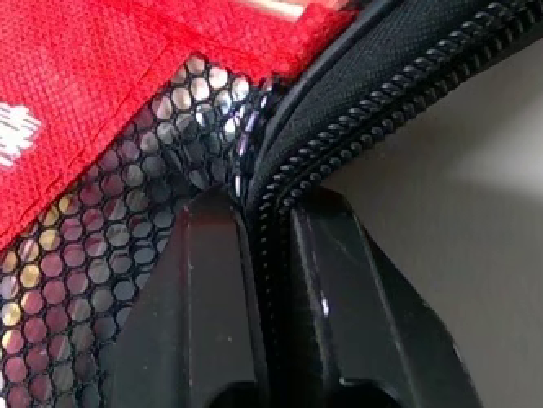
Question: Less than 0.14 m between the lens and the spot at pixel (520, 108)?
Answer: yes

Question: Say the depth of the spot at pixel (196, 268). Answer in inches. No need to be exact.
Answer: I'd say 3 in.

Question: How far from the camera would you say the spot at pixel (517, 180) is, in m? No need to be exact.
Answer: Roughly 0.10 m.

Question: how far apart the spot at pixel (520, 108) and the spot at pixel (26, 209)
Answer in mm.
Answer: My estimate is 78 mm.

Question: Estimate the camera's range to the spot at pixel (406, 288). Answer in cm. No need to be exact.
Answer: Around 7 cm.

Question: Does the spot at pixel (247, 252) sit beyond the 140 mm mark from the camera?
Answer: no

